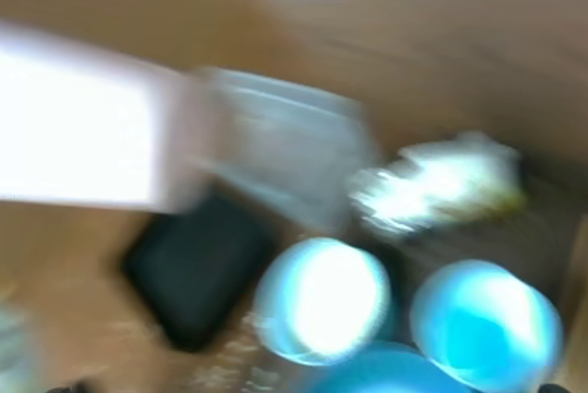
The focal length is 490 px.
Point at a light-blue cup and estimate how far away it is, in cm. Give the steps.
Position in the image: (484, 321)
Edges: (453, 377), (518, 281)
Size in pixels = sqrt((518 - 453)^2 + (377 - 281)^2) = 116 px
True size: about 7.6 cm
Depth = focal length * true size / size in pixels = 490 * 7.6 / 116 = 32.1 cm
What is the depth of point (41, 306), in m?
0.89
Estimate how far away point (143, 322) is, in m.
0.68
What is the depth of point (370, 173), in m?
0.56
